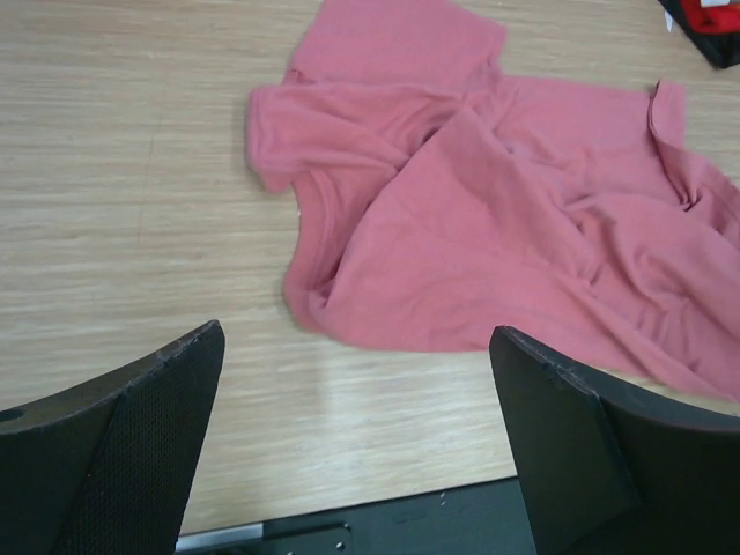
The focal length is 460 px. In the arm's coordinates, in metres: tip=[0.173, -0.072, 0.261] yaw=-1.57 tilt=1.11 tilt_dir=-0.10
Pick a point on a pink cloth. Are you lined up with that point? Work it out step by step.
Pink cloth: at (476, 199)
Spot straight below the gripper: (304, 365)
Gap right in the image ≈ 0.161 m
Gap up in the image ≈ 0.160 m
Image right, in the arm's axes = (cos(yaw), sin(yaw)) = (cos(-1.57), sin(-1.57)) = (0.001, -1.000)
Image up, in the arm's axes = (-sin(yaw), cos(yaw)) = (1.000, 0.001)
Move = gap right × image right + gap up × image up = 0.161 × (0.001, -1.000) + 0.160 × (1.000, 0.001) = (0.160, -0.161) m
New position = tip + move = (0.173, -0.072) + (0.160, -0.161) = (0.333, -0.233) m
Distance to move = √(0.160² + (-0.161)²) = 0.227 m
Lined up (within 0.02 m)? 0.227 ≥ 0.02, so no
